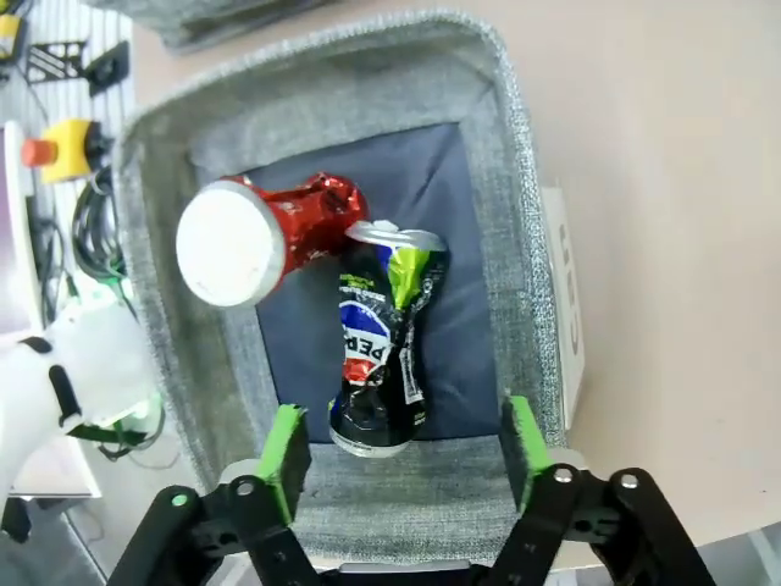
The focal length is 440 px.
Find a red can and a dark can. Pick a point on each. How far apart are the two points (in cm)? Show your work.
Red can: pixel (262, 233), depth ≈ 16.0 cm
Dark can: pixel (381, 348), depth ≈ 24.0 cm
Difference in the image plane ≈ 6.7 cm
Depth difference = 24.0 - 16.0 = 8.0 cm
Straight-line distance = √(difference in the image plane² + depth difference²) = √(6.7² + 8.0²) = 10.4 cm
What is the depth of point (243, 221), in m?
0.16
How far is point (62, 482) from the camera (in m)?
0.55
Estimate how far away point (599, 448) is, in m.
0.28
